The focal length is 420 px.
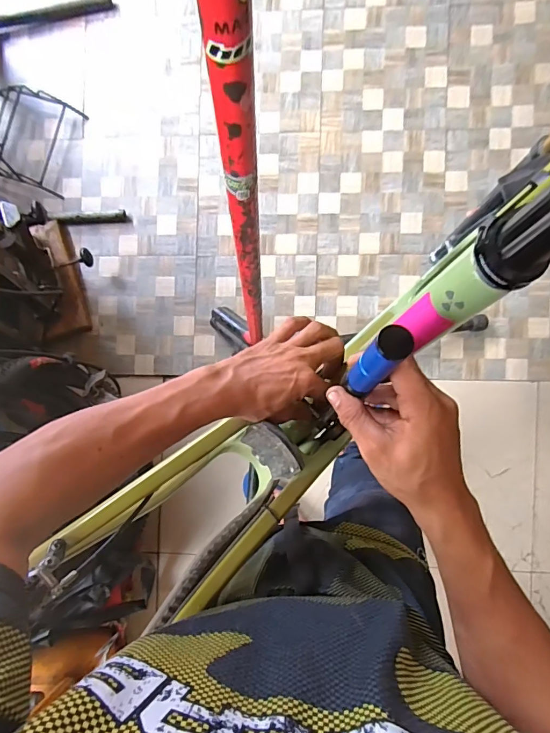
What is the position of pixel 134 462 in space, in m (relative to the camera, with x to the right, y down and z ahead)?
(-0.126, 0.091, 0.363)

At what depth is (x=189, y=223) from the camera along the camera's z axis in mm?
1476

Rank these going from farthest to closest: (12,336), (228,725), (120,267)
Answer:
(120,267) > (12,336) > (228,725)

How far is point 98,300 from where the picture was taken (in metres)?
1.433

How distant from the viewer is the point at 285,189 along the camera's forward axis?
1.497 m

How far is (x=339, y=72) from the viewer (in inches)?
61.45

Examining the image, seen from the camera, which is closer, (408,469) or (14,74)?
(408,469)

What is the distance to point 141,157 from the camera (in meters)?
1.515

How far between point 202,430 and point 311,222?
3.769ft

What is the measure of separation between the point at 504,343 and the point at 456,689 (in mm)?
1287

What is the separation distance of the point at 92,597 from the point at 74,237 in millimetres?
1113

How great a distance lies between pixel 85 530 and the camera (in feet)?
1.327

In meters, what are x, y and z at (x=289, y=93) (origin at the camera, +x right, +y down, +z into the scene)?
(0.038, -0.817, 1.554)

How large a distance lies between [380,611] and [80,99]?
174.9 centimetres

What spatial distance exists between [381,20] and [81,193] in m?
1.078

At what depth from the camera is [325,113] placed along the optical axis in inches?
60.77

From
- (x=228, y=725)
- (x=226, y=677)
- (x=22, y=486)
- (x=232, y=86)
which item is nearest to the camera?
(x=228, y=725)

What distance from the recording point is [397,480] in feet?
1.090

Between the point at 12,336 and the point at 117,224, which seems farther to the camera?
the point at 117,224

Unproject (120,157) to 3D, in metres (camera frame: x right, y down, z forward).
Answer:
(-0.509, -0.637, 1.518)

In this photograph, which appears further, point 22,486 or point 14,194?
point 14,194

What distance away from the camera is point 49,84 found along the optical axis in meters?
1.533

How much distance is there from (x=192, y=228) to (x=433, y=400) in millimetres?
1288
